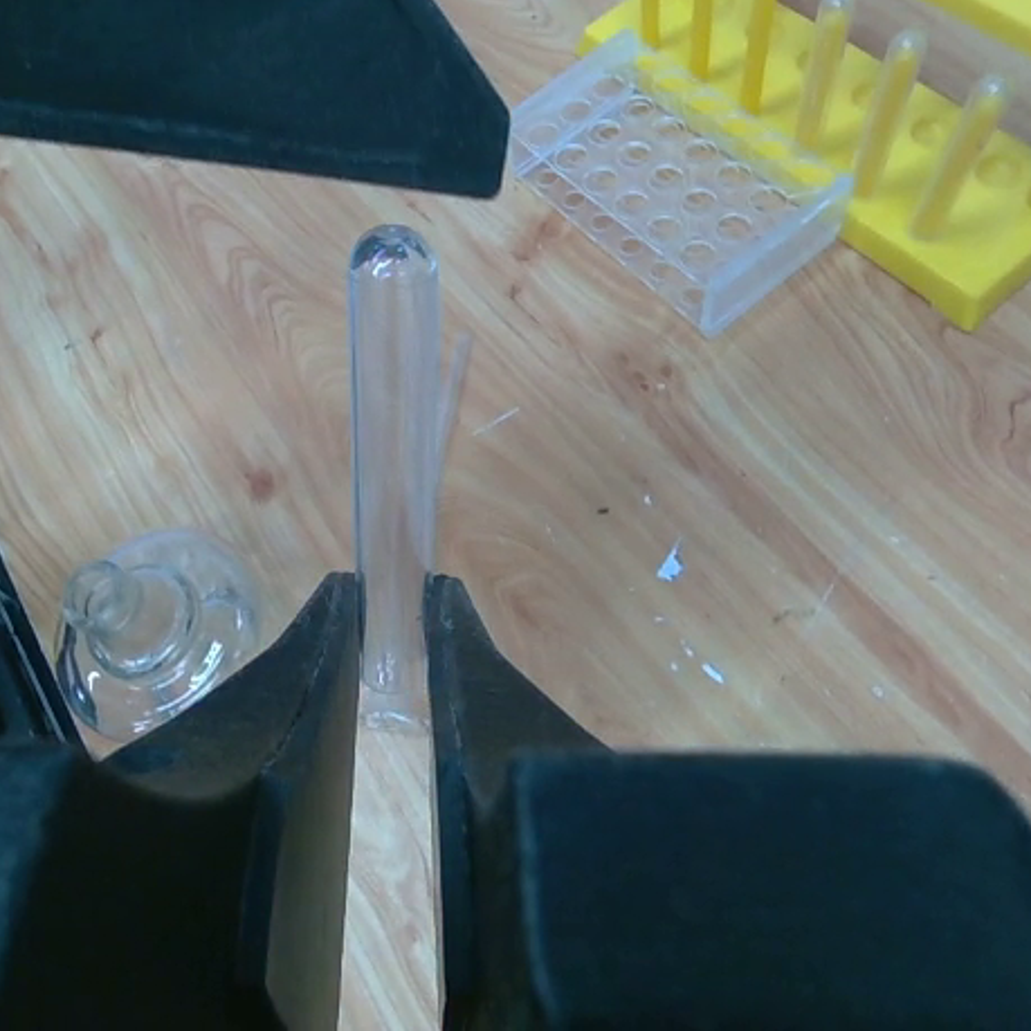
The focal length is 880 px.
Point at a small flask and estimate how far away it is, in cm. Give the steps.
Position in the image: (149, 627)
Opposite edges: (59, 675), (252, 582)
Apparent span = √((252 - 59)² + (675 - 582)²) = 214 px
Actual span ≈ 7.3 cm
Depth = focal length · actual span / apparent span = 880 · 7.3 / 214 = 30.0 cm
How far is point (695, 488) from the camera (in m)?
0.34
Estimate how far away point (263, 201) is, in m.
0.45
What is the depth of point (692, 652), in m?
0.31
